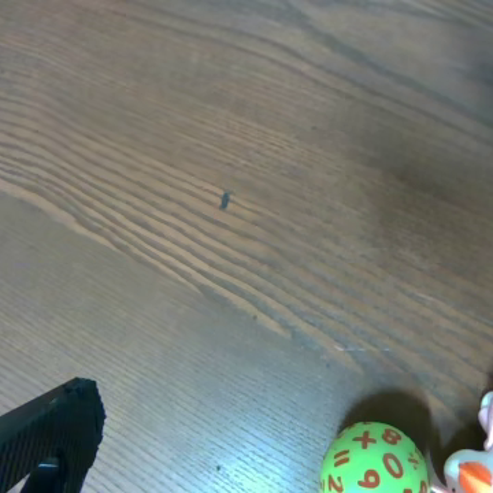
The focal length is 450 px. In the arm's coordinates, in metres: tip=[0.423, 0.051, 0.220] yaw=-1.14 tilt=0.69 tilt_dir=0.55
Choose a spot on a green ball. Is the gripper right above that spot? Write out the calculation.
Green ball: at (373, 463)
Spot straight below the gripper: (333, 367)
Gap right in the picture ≈ 0.024 m
Gap up in the picture ≈ -0.051 m
Picture right, in the arm's axes = (cos(yaw), sin(yaw)) = (cos(-1.14), sin(-1.14)) = (0.418, -0.909)
Picture up, in the arm's axes = (-sin(yaw), cos(yaw)) = (0.909, 0.418)
Move = gap right · picture right + gap up · picture up = 0.024 · (0.418, -0.909) + (-0.051) · (0.909, 0.418) = (-0.036, -0.043) m
Target = tip + move = (0.423, 0.051) + (-0.036, -0.043) = (0.387, 0.008) m
Distance to move = √((-0.036)² + (-0.043)²) = 0.056 m
Lined up (within 0.02 m)? 0.056 ≥ 0.02, so no
